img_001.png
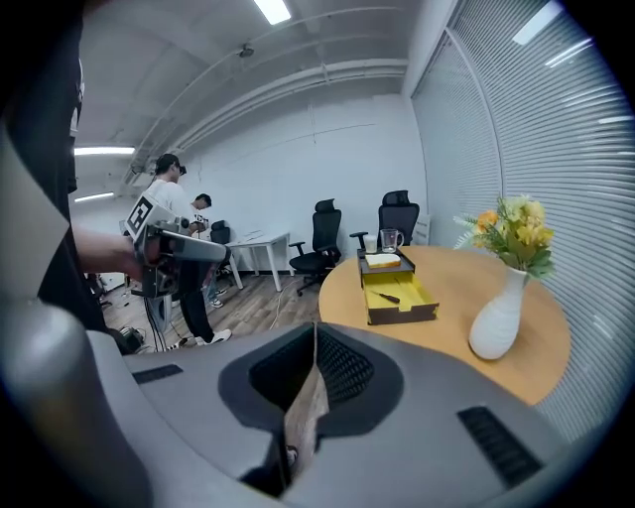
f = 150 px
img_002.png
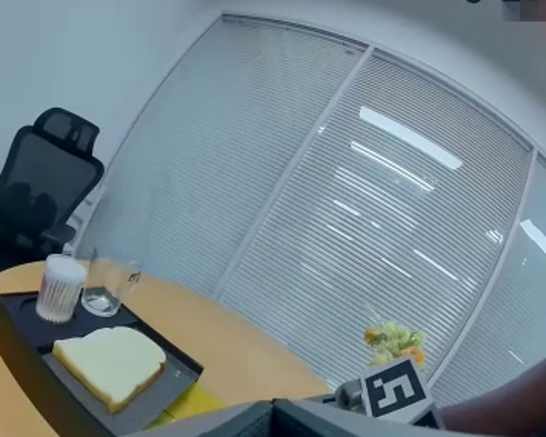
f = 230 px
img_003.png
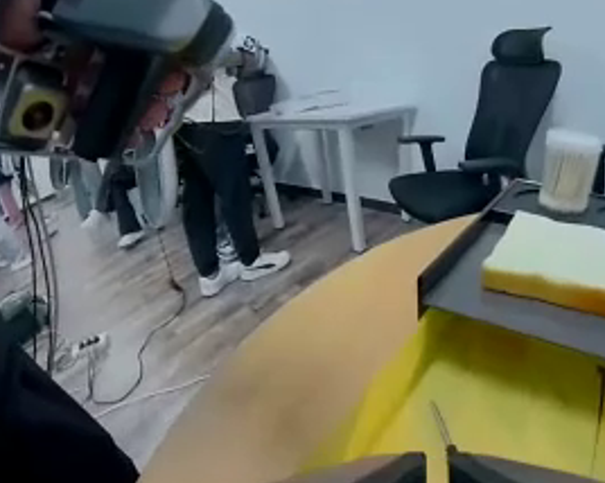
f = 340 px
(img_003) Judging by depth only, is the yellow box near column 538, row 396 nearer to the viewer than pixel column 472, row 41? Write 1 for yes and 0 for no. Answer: 1
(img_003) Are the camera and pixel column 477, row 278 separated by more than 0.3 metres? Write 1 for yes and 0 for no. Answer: 0
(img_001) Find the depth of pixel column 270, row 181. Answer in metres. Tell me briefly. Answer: Pixel column 270, row 181 sits 2.20 metres from the camera.
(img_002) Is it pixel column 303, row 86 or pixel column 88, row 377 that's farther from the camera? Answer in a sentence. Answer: Comparing how far pixel column 303, row 86 and pixel column 88, row 377 are from the camera, the farther is pixel column 303, row 86.
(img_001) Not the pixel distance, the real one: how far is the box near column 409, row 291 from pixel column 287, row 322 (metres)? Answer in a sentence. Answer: As the crow flies, the box near column 409, row 291 to pixel column 287, row 322 is 1.31 metres.
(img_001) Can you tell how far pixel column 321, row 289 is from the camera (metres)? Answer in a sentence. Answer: In camera coordinates, pixel column 321, row 289 has a depth of 0.58 metres.
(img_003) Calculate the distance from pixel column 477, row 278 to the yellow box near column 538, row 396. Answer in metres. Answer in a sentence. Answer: The vector from pixel column 477, row 278 to the yellow box near column 538, row 396 has a length of 0.10 metres.
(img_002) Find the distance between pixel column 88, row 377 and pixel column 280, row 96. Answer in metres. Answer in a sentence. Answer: The Euclidean distance from pixel column 88, row 377 to pixel column 280, row 96 measures 1.39 metres.
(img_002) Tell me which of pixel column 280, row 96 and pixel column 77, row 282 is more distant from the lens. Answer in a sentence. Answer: Seen from the camera, of pixel column 280, row 96 and pixel column 77, row 282 the further one is pixel column 280, row 96.
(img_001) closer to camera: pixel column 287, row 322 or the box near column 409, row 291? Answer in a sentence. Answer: Of pixel column 287, row 322 and the box near column 409, row 291, the shallower in depth is the box near column 409, row 291.
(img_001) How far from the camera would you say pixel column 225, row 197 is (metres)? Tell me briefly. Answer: The scene depth at pixel column 225, row 197 is 2.48 metres.
